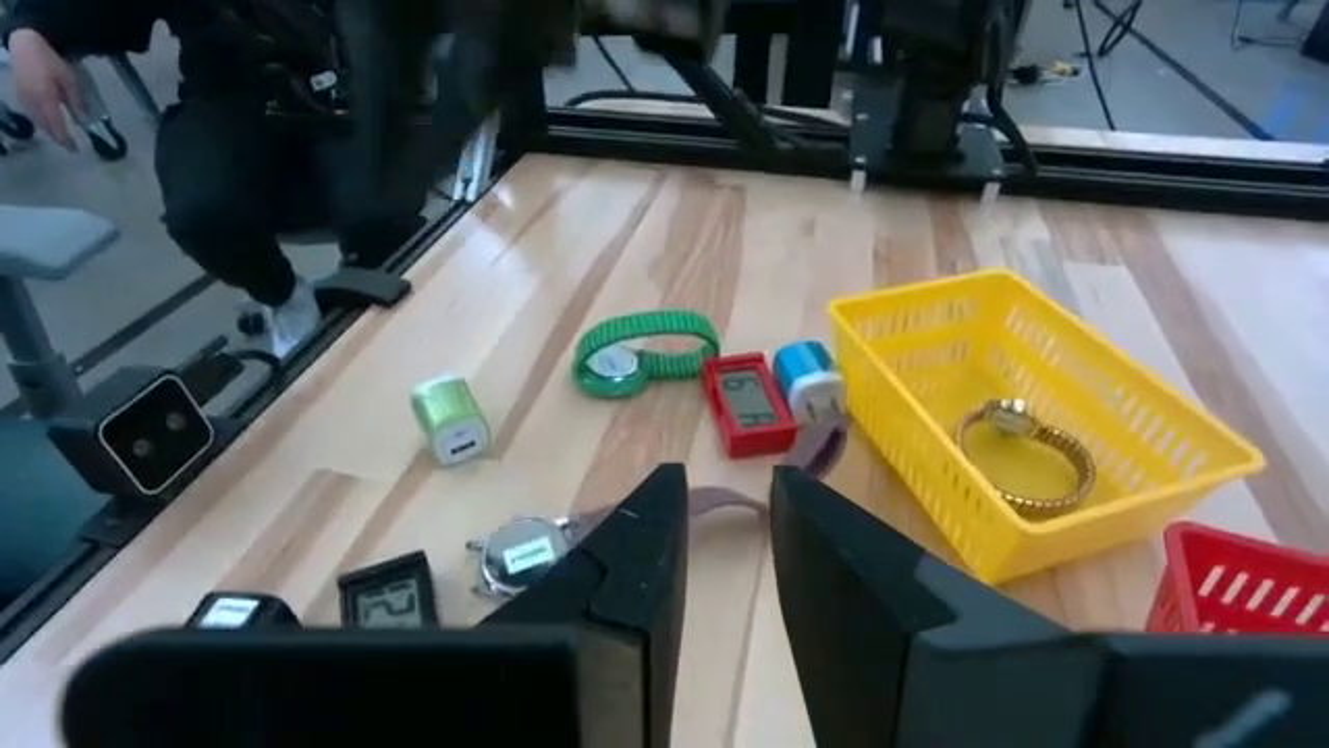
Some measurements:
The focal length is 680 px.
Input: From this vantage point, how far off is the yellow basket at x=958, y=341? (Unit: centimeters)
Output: 37.1
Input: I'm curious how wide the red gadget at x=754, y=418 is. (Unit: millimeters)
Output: 35
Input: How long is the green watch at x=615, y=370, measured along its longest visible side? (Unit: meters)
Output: 0.080
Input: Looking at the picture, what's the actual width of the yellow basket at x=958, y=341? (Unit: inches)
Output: 5.9
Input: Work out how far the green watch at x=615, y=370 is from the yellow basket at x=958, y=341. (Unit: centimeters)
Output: 18.9
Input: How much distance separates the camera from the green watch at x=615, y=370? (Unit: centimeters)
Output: 37.2
